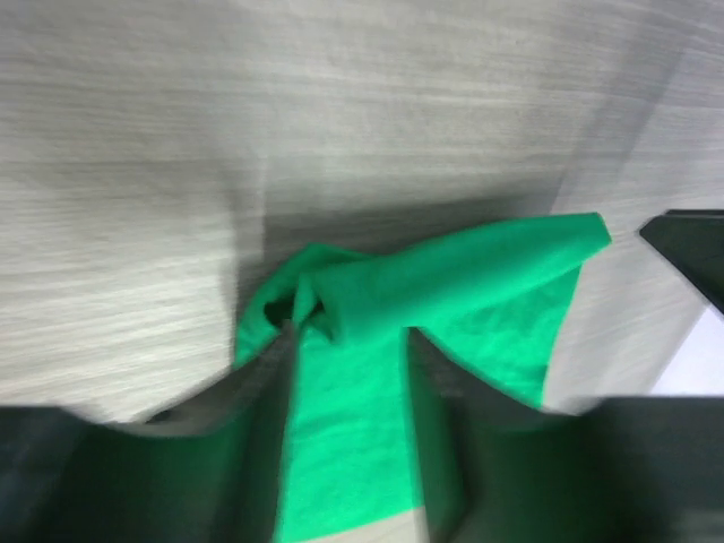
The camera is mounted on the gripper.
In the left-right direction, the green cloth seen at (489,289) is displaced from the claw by 6.4 centimeters right.
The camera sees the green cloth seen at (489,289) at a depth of 21.2 centimeters.
